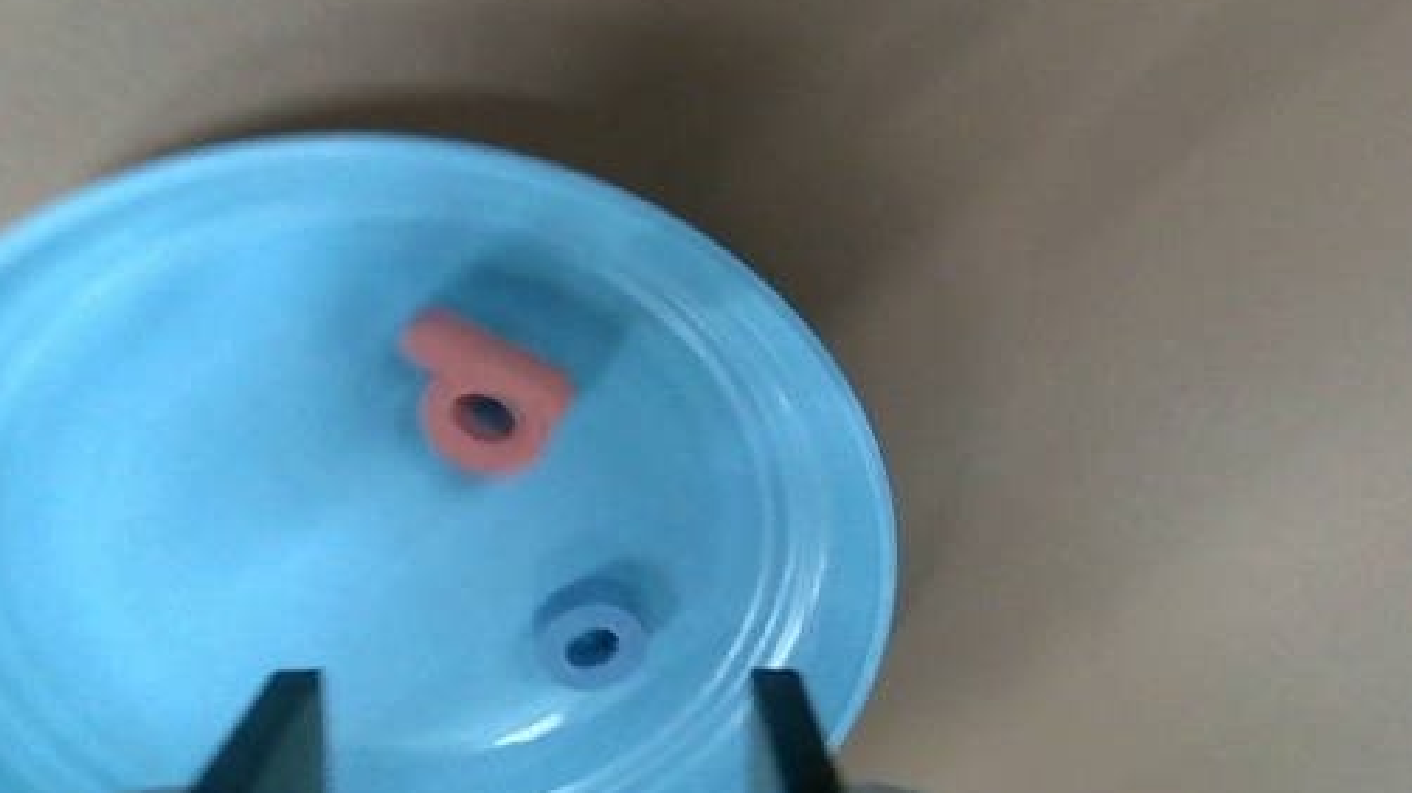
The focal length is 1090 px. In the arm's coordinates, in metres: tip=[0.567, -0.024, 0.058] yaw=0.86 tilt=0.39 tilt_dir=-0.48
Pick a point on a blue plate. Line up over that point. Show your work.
Blue plate: pixel (37, 465)
Going straight down, the gripper lands at: (522, 485)
Error right in the image ≈ -0.091 m
Error up in the image ≈ 0.011 m
Image right, in the arm's axes = (cos(yaw), sin(yaw)) = (cos(0.86), sin(0.86)) = (0.652, 0.758)
Image up, in the arm's axes = (-sin(yaw), cos(yaw)) = (-0.758, 0.652)
Move = error right · image right + error up · image up = -0.091 · (0.652, 0.758) + 0.011 · (-0.758, 0.652) = (-0.068, -0.062) m
New position = tip + move = (0.567, -0.024) + (-0.068, -0.062) = (0.499, -0.086) m
Length of the move = √((-0.068)² + (-0.062)²) = 0.092 m
Lined up already (within 0.02 m)? 0.092 ≥ 0.02, so no
